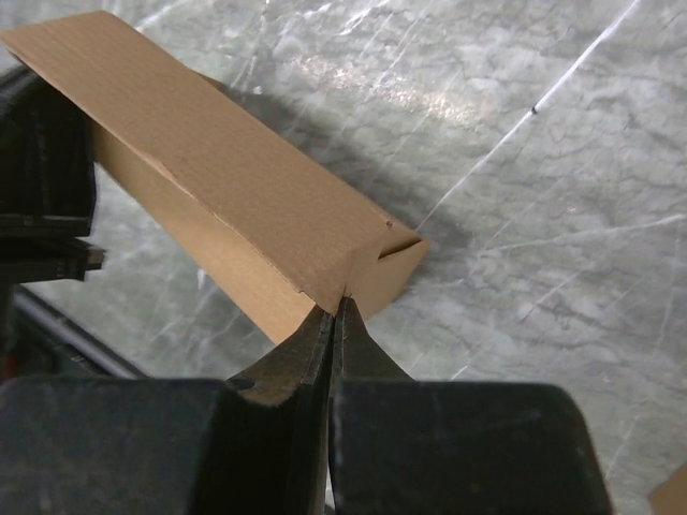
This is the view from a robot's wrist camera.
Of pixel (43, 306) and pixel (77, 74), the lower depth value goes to pixel (77, 74).
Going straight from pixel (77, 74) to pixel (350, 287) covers 13.5 cm.
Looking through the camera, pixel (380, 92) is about 24.2 cm away.
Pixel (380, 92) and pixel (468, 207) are 8.3 cm apart.
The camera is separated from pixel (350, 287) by 15.0 cm.
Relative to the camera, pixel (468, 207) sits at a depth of 23.1 cm.
